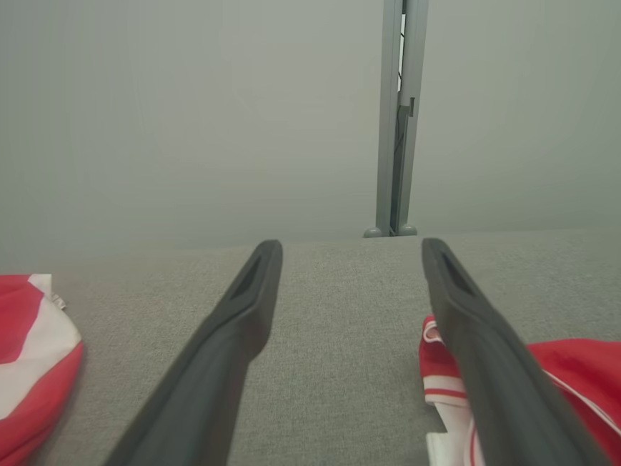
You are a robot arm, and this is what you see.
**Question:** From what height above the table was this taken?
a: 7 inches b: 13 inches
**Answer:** a

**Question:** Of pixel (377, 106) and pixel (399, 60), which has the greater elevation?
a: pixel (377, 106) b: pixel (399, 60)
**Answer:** b

